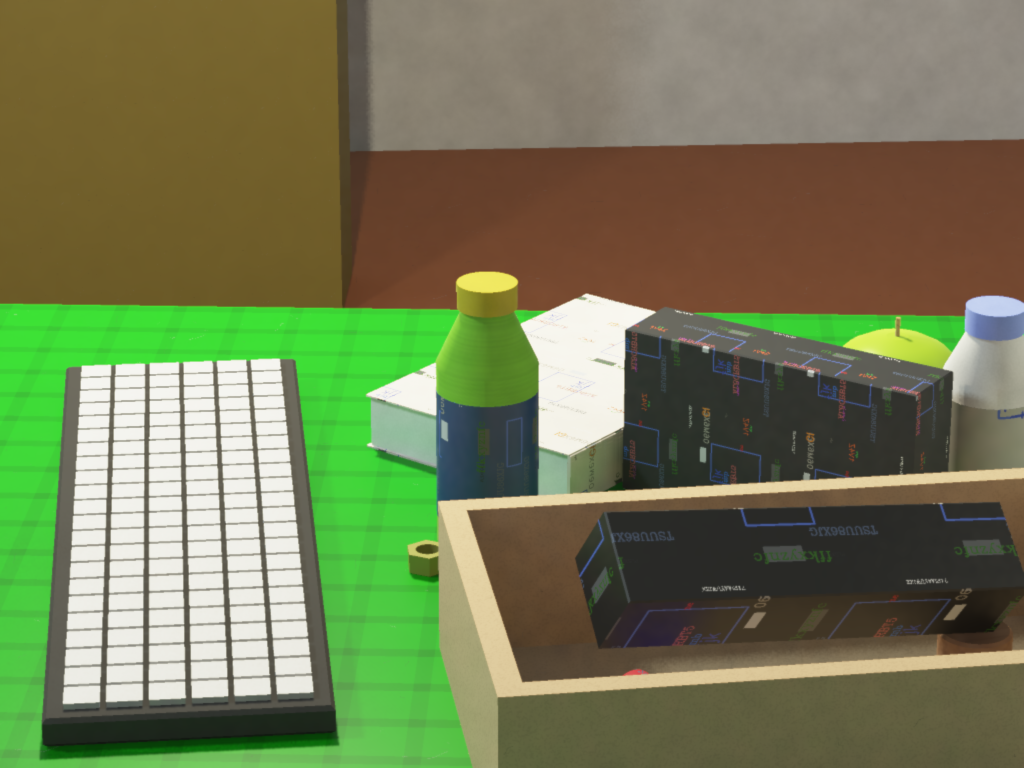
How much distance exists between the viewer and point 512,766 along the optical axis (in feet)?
4.329

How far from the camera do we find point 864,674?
1.327m

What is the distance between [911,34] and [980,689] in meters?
3.049

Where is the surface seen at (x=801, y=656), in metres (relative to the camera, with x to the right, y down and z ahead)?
(0.135, 0.127, 1.503)

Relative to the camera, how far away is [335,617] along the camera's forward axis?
5.079 ft

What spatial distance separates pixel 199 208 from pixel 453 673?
2.272 meters

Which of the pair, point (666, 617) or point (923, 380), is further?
point (923, 380)

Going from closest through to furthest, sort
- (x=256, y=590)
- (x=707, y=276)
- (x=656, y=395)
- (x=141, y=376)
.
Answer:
(x=256, y=590), (x=656, y=395), (x=141, y=376), (x=707, y=276)

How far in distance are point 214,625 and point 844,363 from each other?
0.348m

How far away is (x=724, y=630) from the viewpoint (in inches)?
54.95

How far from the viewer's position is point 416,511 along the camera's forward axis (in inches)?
65.56

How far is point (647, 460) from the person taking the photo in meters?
1.678

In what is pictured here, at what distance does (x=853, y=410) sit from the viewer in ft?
5.238

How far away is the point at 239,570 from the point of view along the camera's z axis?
155.8 centimetres

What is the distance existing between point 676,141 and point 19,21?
1.068 m

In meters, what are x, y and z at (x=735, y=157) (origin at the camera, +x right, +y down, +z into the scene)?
(0.299, -0.303, 4.295)

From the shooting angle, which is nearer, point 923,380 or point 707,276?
point 923,380
